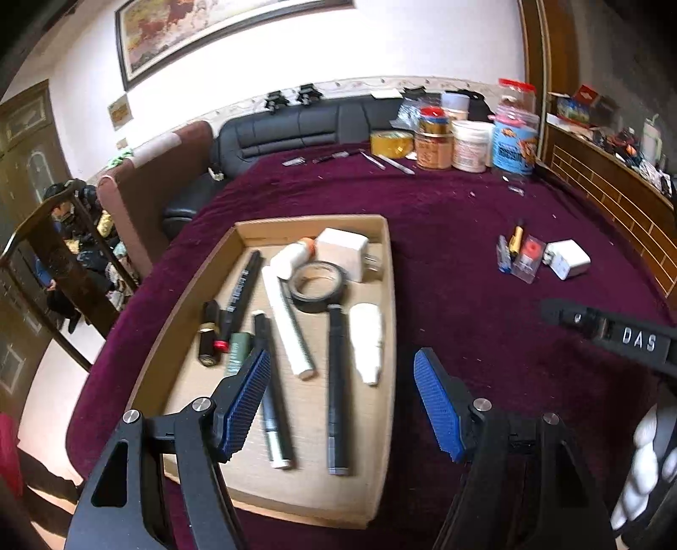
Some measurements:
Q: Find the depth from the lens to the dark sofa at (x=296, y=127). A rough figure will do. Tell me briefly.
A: Somewhere near 1.30 m.
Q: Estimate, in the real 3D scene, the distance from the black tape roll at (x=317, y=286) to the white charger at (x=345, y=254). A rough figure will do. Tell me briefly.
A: About 0.05 m, straight-line.
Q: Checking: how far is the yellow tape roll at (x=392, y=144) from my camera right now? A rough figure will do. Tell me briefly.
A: Somewhere near 0.55 m.
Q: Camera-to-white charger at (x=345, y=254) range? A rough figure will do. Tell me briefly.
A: About 0.25 m from the camera.
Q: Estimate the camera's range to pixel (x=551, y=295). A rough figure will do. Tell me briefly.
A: Its depth is about 0.22 m.
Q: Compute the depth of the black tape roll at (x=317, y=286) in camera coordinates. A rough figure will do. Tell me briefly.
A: Its depth is about 0.27 m.
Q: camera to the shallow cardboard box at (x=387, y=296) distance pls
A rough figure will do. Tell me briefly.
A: Roughly 0.22 m.
